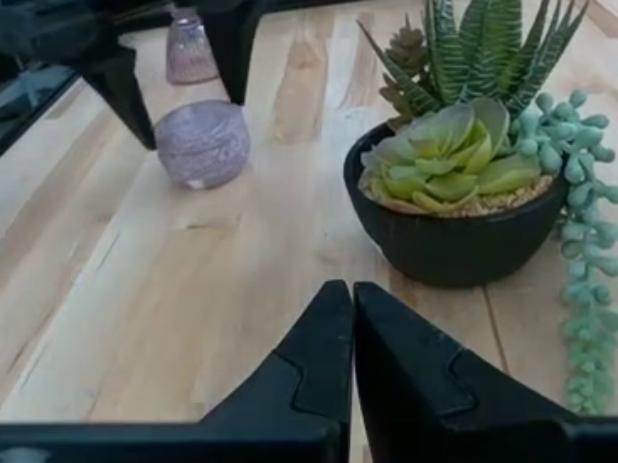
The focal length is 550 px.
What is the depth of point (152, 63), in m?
0.586
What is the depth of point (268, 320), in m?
0.267
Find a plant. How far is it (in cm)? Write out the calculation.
Position in the image: (433, 167)
Edge pixels: (368, 186), (505, 140)
Span in the image = sqrt((505 - 368)^2 + (186 - 140)^2) = 145 px
True span: about 5.9 cm
Depth = focal length * true span / span in the image = 550 * 5.9 / 145 = 22.4 cm
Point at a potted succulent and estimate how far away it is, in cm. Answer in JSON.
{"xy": [470, 175], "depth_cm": 22.0}
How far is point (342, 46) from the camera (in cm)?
54.1
